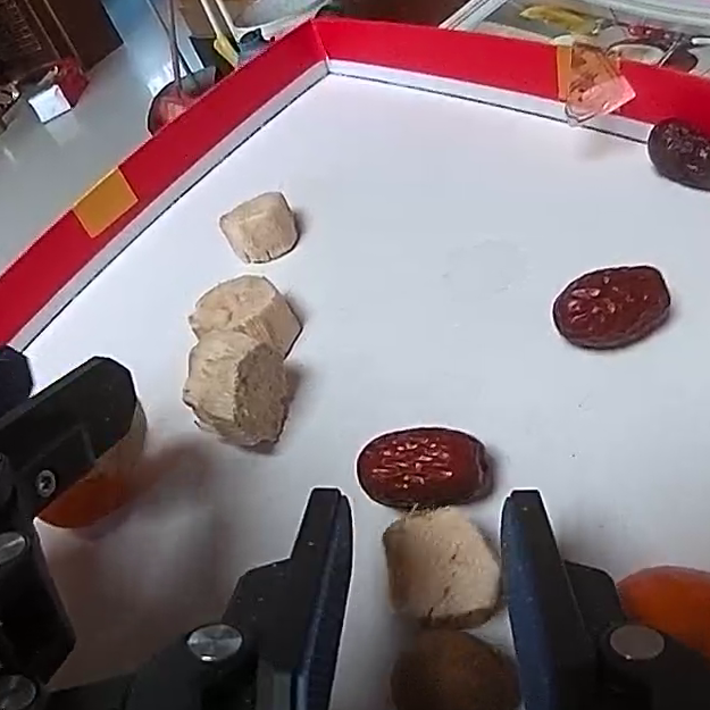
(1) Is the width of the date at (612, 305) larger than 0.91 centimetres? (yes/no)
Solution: yes
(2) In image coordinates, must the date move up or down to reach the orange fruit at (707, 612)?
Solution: down
